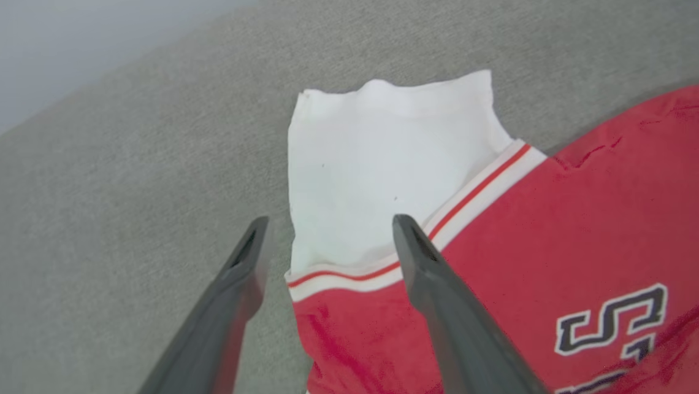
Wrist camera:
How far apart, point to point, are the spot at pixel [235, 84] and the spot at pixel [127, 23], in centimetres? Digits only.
19.2

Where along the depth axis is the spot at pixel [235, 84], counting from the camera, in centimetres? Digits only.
24.0

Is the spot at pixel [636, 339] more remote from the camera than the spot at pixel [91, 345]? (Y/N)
N

